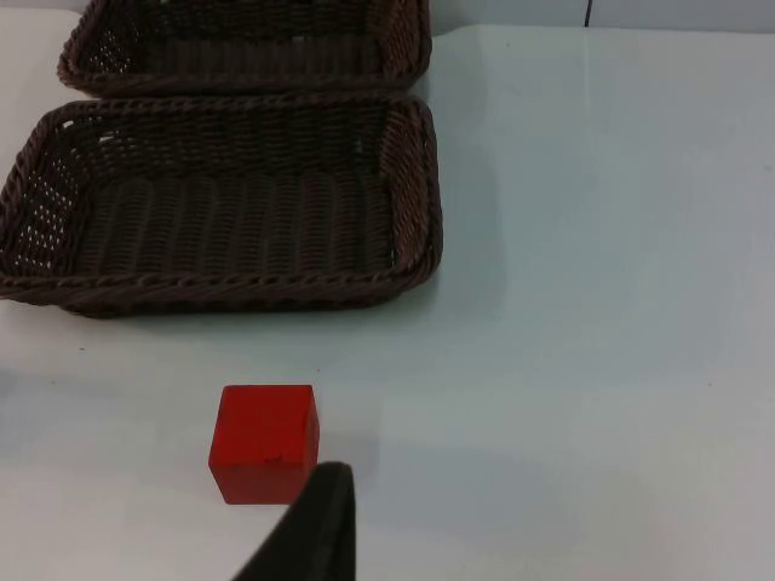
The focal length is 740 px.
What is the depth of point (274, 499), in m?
0.407
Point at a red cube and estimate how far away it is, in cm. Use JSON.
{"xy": [263, 441], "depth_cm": 38.3}
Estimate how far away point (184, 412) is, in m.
0.452
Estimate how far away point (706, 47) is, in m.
0.678
